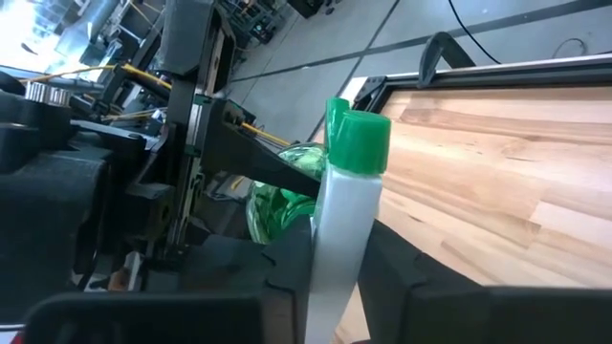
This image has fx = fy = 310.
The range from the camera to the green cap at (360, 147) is 8 cm.
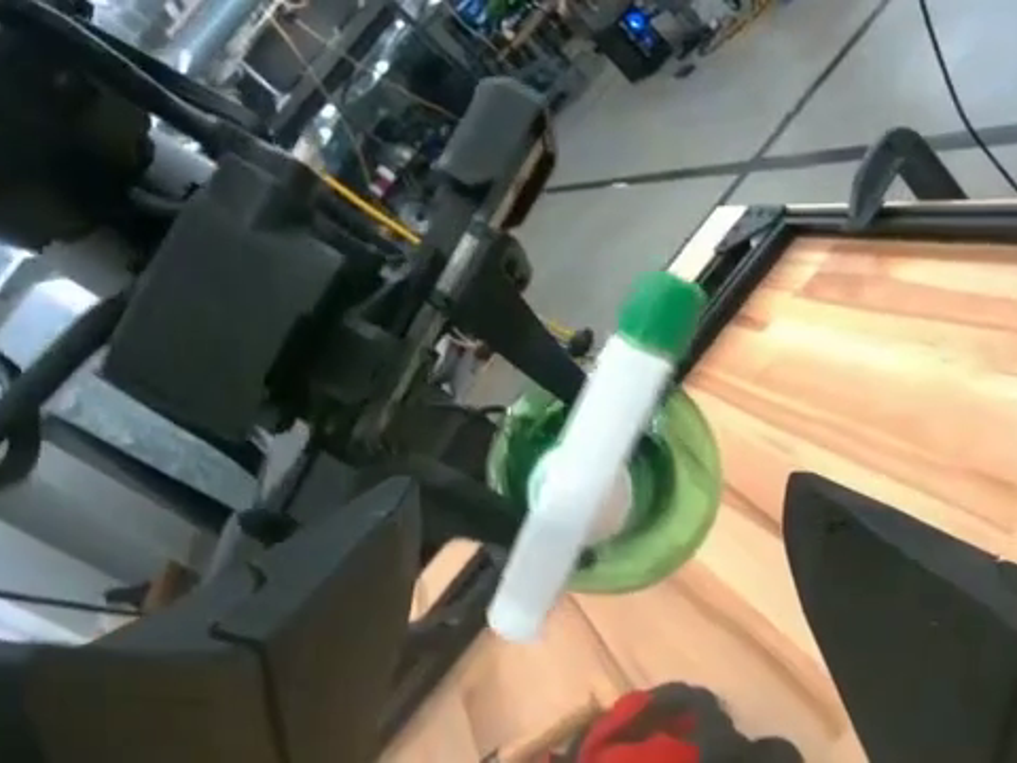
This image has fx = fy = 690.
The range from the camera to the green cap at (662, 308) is 13 cm.
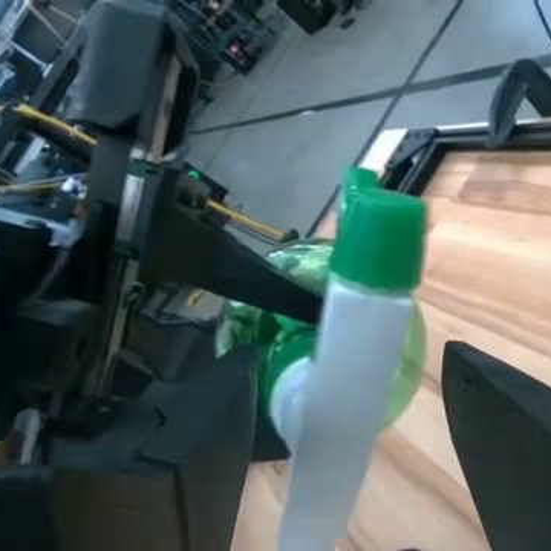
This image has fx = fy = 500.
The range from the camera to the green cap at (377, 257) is 8 cm.
